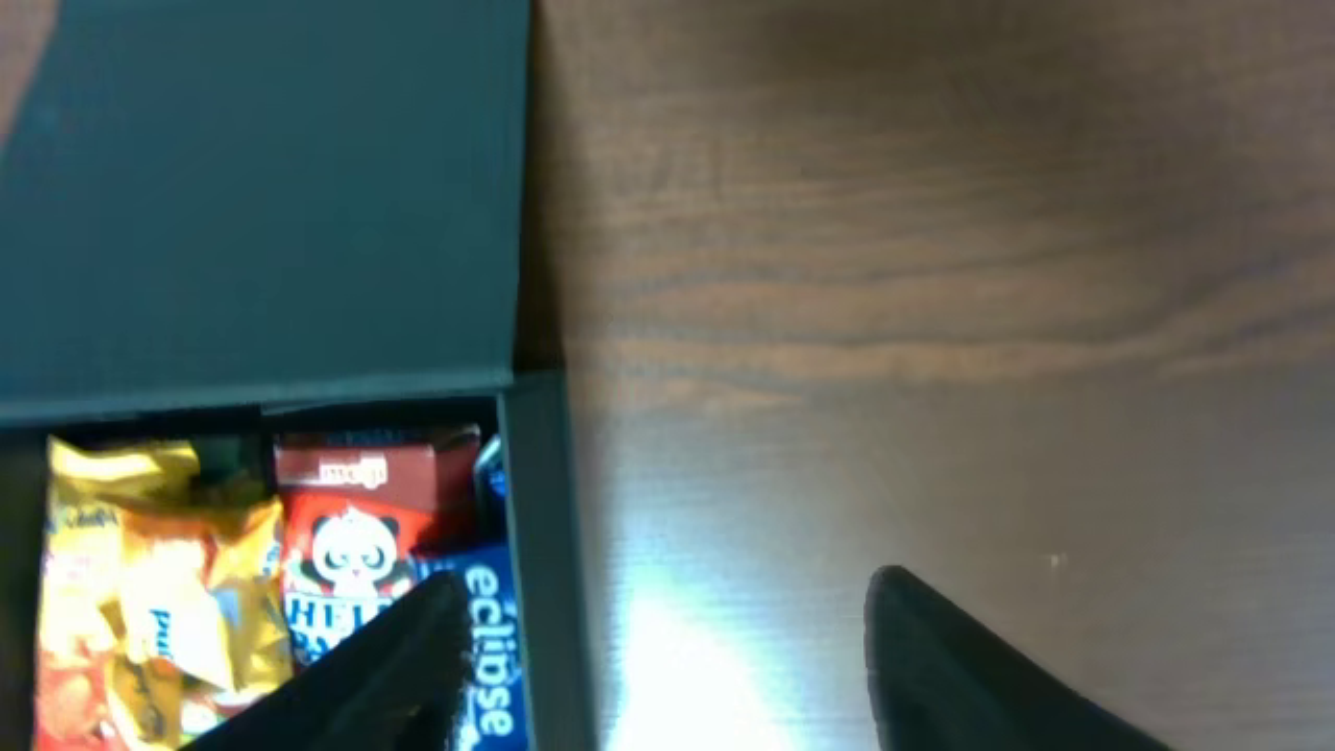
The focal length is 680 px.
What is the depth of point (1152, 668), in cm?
27.7
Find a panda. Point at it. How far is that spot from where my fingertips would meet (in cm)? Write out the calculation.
Where the fingertips would meet: pixel (659, 621), depth ~ 9.5 cm
Panda: pixel (355, 564), depth ~ 24.2 cm
Ahead = object depth - fingertip depth = 24.2 - 9.5 = 14.7 cm
Right of the fingertips ~ -11.0 cm
Down from the fingertips ~ 3.4 cm
Distance = sqrt(ahead**2 + right**2 + down**2) = sqrt(14.7**2 + (-11.0)**2 + 3.4**2) = 18.7 cm
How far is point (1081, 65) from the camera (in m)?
0.263
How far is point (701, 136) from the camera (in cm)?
27.3
